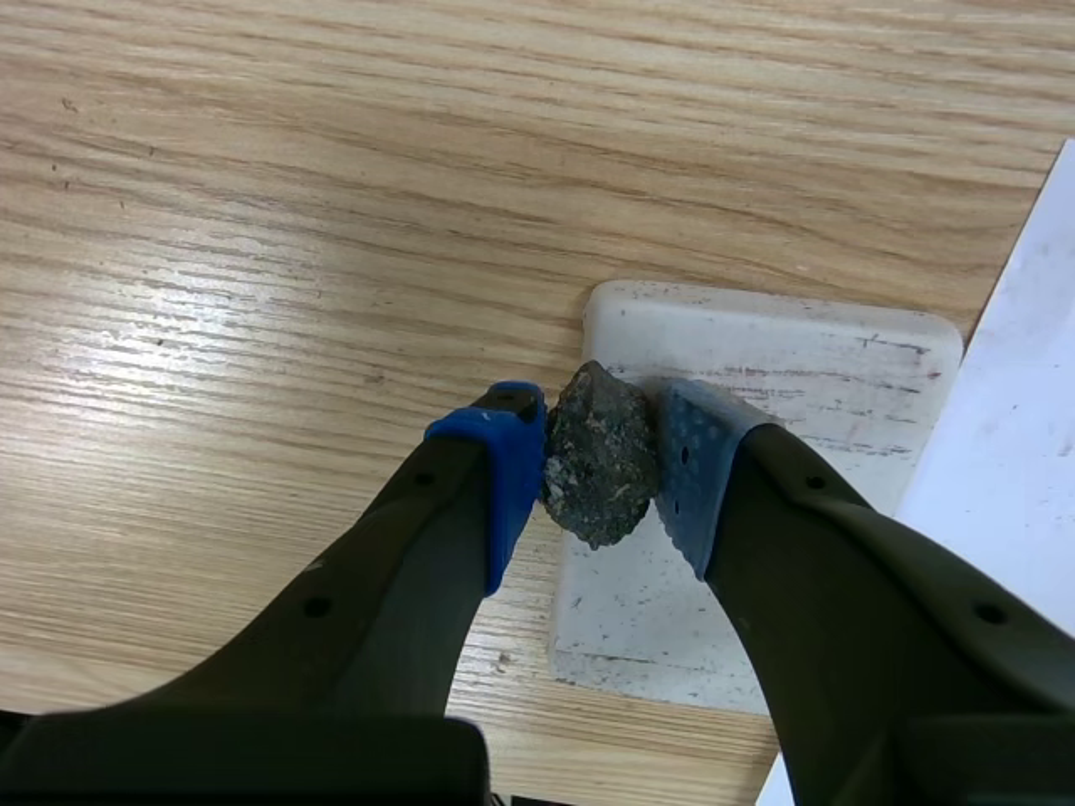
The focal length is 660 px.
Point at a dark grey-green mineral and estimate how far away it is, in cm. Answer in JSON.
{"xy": [602, 477], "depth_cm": 12.8}
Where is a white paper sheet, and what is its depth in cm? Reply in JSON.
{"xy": [991, 494], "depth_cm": 13.0}
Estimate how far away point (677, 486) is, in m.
0.13
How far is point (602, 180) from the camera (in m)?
0.11
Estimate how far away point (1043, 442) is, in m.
0.12
